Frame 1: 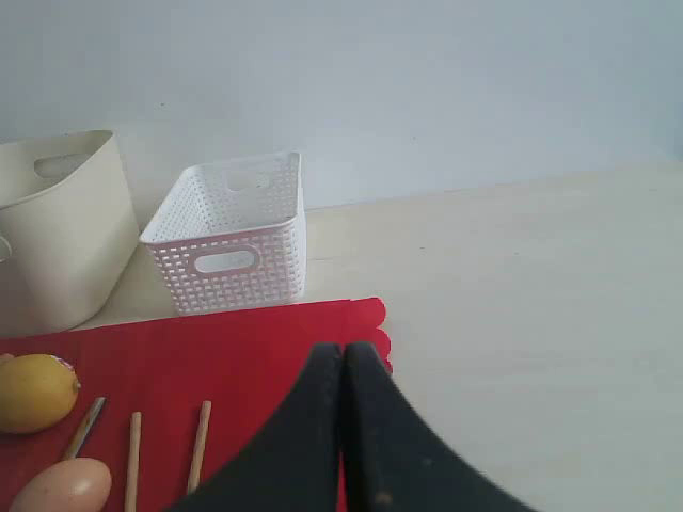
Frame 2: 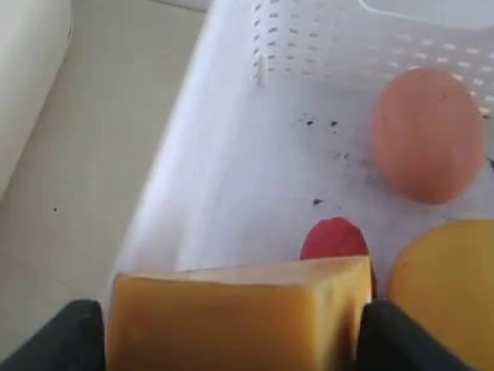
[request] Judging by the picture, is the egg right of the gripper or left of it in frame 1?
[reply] Left.
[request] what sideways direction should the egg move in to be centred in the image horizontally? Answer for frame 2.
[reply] Left.
